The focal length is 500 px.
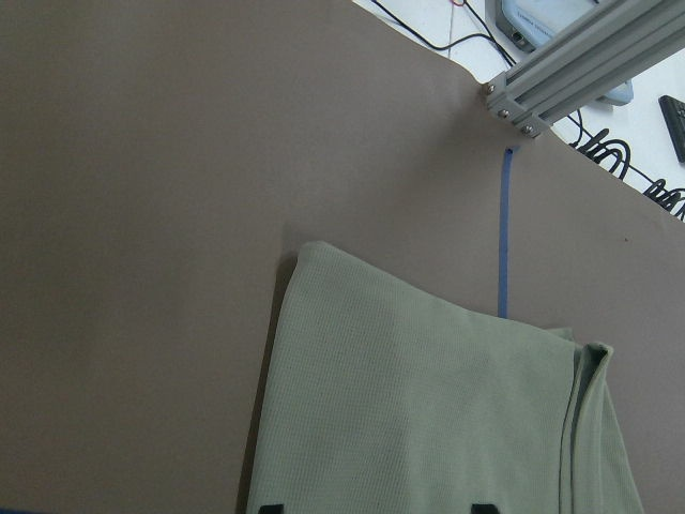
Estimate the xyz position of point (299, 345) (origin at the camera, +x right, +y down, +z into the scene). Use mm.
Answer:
(-26, 50, 293)

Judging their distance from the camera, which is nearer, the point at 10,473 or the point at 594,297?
the point at 10,473

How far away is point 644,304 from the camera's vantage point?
1.692 feet

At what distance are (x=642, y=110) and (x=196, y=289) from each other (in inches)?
36.84

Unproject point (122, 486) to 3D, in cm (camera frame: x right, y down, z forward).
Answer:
(-10.0, 10.3, 22.6)

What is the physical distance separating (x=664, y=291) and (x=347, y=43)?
0.433m

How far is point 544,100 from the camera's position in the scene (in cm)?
43.7

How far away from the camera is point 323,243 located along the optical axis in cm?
32.2

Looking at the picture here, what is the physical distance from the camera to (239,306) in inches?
11.04

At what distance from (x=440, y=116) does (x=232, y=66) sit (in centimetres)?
18.4

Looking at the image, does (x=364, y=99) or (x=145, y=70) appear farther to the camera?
(x=364, y=99)

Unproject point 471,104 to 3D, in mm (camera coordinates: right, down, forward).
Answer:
(117, -141, 453)

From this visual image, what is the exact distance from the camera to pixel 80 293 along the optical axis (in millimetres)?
240

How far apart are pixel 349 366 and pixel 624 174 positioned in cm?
48.3

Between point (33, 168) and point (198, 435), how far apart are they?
15.6 cm

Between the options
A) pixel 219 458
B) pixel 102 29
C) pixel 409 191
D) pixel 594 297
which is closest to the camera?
pixel 219 458

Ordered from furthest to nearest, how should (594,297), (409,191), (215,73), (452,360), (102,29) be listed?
1. (594,297)
2. (409,191)
3. (452,360)
4. (215,73)
5. (102,29)

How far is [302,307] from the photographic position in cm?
30.0

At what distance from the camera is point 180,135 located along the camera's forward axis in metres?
0.293

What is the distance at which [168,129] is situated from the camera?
0.290 meters

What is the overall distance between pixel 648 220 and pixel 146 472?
57.9cm

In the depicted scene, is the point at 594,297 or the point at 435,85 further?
the point at 594,297

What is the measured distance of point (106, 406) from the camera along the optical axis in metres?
0.232
